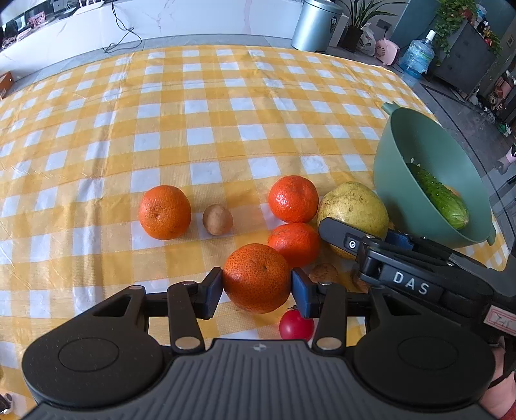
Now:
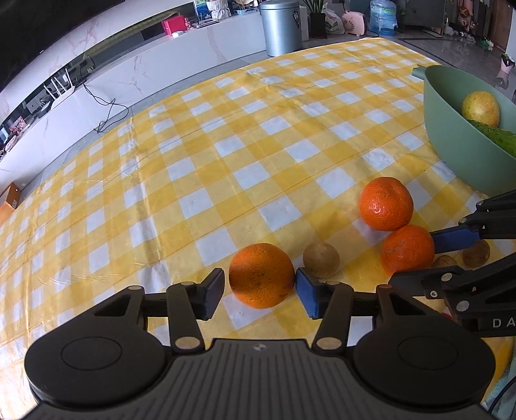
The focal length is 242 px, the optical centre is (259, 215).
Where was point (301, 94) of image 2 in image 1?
[280, 87]
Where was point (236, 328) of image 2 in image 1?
[132, 249]
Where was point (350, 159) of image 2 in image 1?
[288, 154]
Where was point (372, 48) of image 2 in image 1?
[375, 76]
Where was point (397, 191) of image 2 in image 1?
[305, 192]
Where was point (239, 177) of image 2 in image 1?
[189, 134]
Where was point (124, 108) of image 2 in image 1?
[138, 39]
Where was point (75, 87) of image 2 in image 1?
[103, 3]
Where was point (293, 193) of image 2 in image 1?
[224, 162]
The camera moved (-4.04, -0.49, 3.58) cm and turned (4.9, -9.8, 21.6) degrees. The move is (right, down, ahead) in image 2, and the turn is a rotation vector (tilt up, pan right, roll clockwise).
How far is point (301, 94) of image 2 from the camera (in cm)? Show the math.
Same point in image 1: (280, 87)
Lens distortion: too large to triangulate
Depth by eye ~ 31.5 cm
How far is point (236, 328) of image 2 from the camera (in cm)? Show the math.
Same point in image 1: (132, 249)
Lens distortion: too large to triangulate
Depth by eye ~ 16.4 cm
